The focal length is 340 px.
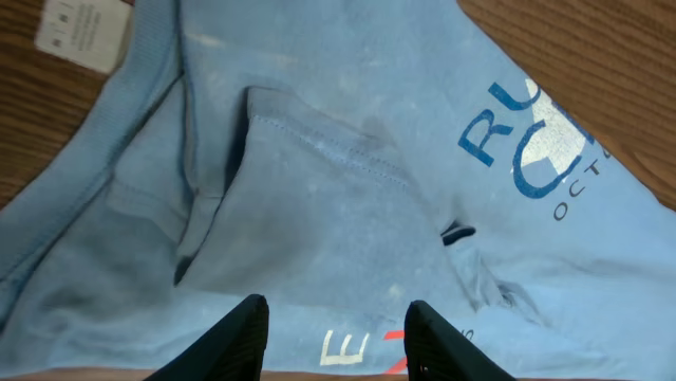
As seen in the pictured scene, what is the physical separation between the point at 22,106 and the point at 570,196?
309mm

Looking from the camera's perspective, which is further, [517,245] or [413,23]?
[517,245]

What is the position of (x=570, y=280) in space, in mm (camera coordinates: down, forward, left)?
(73, 279, -190)

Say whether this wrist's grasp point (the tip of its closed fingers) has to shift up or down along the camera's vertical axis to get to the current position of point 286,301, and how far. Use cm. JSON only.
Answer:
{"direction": "down", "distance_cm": 2.0}

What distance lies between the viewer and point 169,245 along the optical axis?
152 millimetres

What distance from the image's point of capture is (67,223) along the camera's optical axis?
0.14 m

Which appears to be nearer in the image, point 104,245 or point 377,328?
point 104,245

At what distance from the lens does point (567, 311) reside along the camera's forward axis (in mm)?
297

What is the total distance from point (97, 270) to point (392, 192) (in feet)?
0.44

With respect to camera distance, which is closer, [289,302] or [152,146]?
[152,146]

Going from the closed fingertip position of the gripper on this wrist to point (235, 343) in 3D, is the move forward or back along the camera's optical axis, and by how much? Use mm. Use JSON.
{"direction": "back", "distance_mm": 27}

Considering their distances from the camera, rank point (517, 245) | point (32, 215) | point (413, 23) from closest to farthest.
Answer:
point (32, 215), point (413, 23), point (517, 245)

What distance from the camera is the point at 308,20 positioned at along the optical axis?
14.1cm

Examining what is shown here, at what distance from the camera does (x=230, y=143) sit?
0.14 metres

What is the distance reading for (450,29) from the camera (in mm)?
168

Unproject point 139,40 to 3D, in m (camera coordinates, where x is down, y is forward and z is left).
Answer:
(-0.056, 0.127, 0.074)

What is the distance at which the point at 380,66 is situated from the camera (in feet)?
0.51

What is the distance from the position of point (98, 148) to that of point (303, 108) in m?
0.08

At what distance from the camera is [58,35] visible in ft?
0.39

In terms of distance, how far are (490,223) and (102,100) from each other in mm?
218

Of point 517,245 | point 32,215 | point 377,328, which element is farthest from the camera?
point 517,245

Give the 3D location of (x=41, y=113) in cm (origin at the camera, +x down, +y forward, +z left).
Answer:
(-2.9, 12.6, 11.0)

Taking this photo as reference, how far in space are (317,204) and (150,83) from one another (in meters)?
0.08

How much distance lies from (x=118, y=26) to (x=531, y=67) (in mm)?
207

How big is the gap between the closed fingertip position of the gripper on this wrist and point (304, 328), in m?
0.11

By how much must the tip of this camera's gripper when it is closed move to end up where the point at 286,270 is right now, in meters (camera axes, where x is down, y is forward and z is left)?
(0.003, 0.065, 0.024)

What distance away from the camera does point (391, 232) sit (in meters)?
0.17
